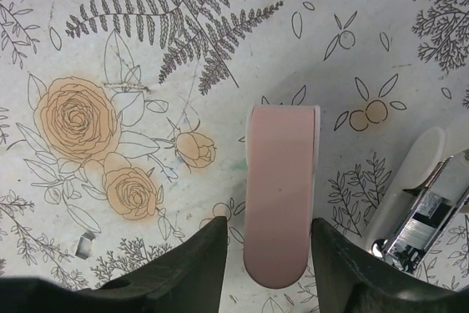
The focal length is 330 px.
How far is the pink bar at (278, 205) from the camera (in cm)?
11.6
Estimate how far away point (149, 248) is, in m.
0.164
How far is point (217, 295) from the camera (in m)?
0.124
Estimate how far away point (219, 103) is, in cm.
14.2
